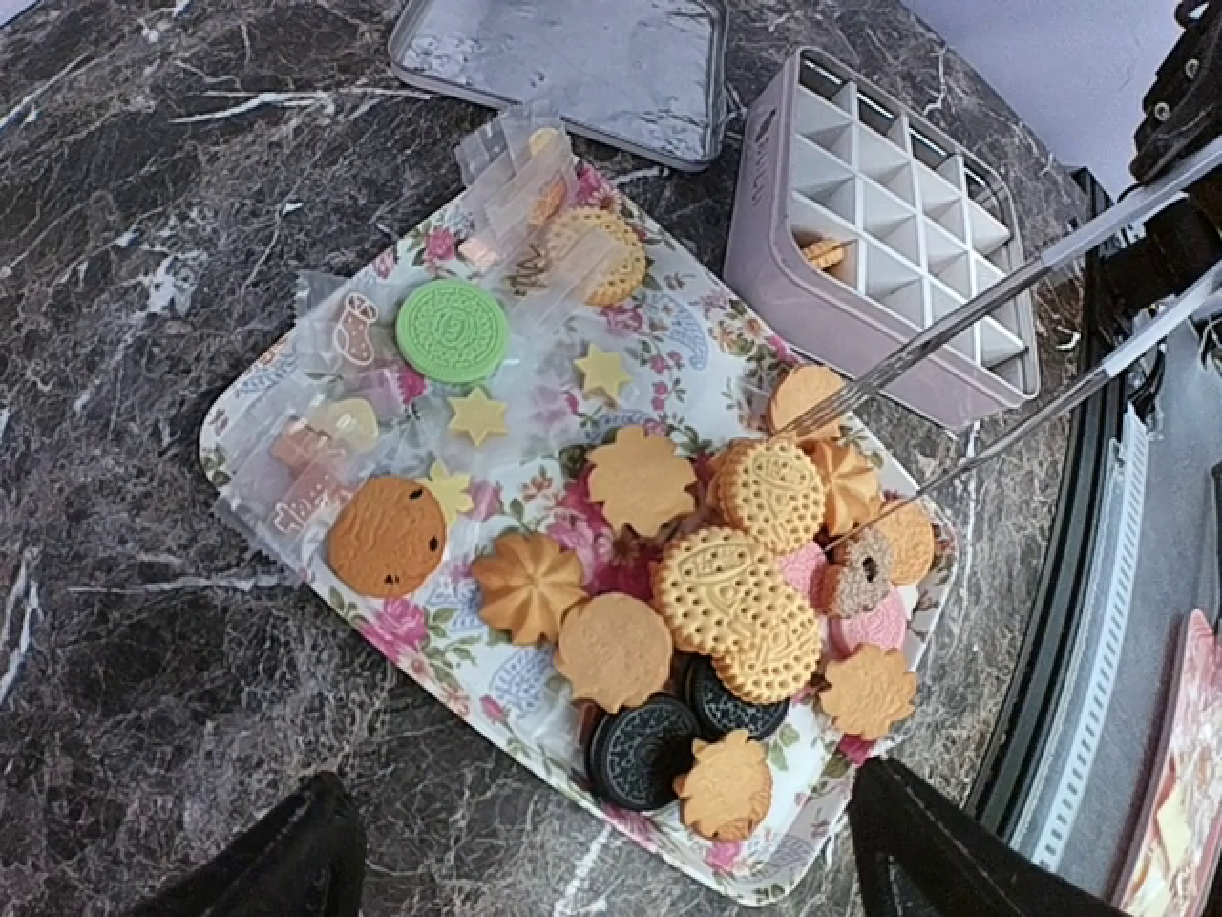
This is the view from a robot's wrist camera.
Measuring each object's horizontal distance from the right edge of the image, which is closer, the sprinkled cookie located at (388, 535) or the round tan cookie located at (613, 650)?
The round tan cookie

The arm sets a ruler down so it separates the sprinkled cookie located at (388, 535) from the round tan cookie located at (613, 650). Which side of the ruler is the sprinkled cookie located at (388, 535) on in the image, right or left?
Left

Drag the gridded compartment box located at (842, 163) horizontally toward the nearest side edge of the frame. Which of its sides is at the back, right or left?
Left

